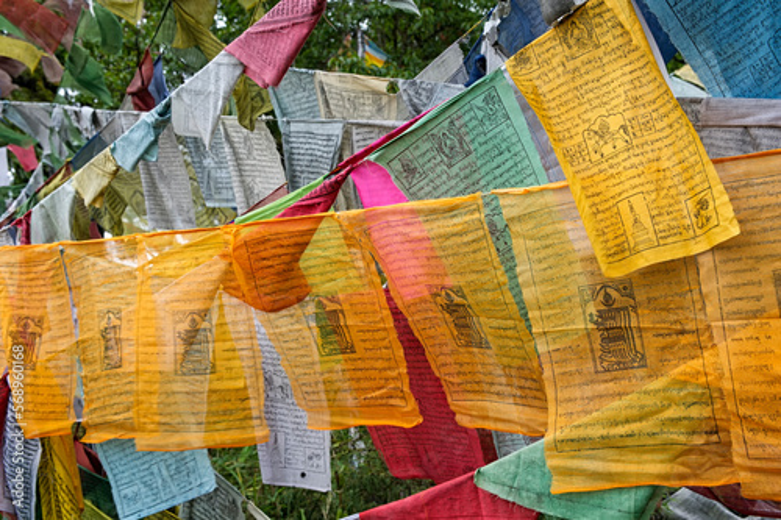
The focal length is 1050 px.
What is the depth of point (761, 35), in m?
0.920
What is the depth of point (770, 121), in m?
1.046
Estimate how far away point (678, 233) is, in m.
0.907
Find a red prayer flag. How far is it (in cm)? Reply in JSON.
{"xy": [436, 427], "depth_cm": 131.2}
